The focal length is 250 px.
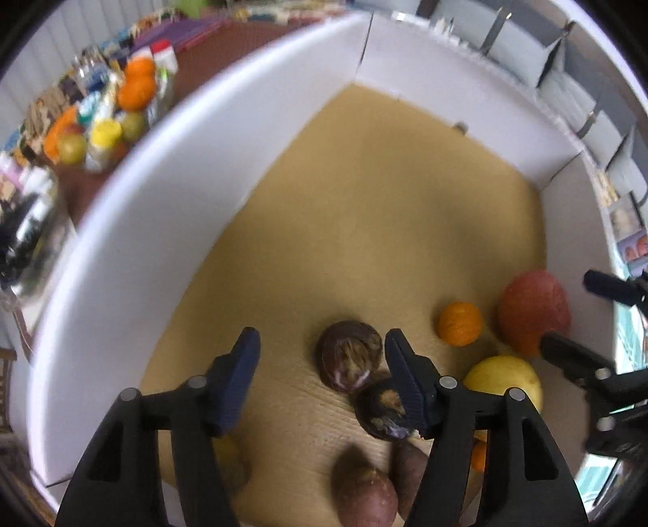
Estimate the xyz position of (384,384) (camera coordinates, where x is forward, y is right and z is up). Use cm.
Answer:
(13.5, 3.8, -7.0)

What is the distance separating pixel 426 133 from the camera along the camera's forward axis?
22.0cm

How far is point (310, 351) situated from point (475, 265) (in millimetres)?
147

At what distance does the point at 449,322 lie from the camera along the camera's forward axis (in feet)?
0.473

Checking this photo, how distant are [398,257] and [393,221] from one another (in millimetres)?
29

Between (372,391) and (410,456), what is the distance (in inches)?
2.18

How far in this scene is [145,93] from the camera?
0.758 ft

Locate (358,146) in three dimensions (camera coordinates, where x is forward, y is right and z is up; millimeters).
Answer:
(201, 33, 107)

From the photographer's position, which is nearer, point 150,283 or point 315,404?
point 150,283

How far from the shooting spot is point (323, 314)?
0.155m

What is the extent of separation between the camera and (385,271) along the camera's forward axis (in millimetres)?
168

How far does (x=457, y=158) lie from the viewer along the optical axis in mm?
215

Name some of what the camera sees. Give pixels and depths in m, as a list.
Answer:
- white box [170, 170]: 0.091 m
- dark mangosteen [349, 356]: 0.126 m

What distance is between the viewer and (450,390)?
0.068 metres

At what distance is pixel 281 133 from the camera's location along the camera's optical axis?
17.4 centimetres

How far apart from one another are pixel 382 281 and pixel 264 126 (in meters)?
0.133

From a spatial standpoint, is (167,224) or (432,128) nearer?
(167,224)

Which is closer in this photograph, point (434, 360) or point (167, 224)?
point (167, 224)
